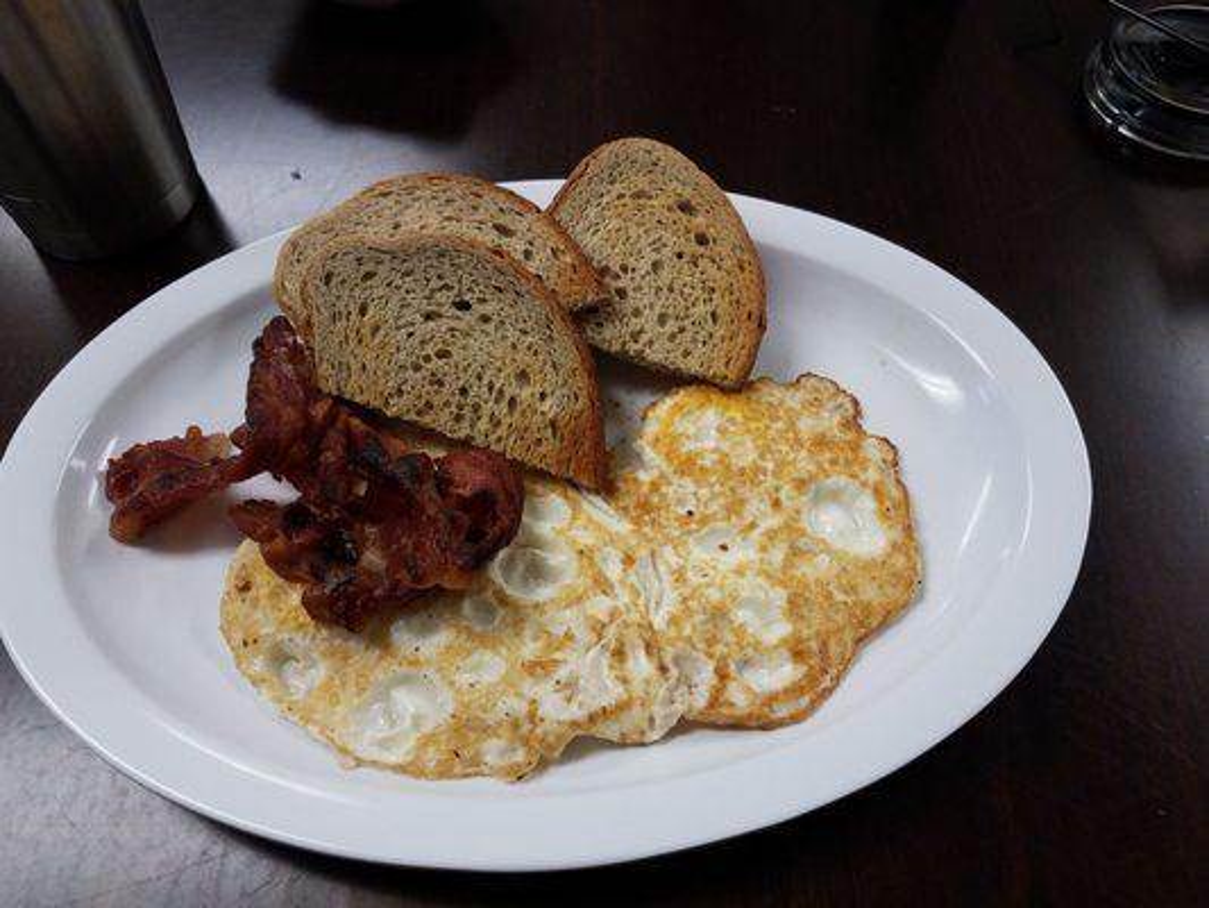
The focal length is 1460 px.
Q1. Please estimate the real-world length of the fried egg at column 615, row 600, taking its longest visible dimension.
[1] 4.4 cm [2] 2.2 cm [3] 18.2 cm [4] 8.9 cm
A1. [3]

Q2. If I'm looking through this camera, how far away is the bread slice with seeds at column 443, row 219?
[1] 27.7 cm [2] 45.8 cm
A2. [2]

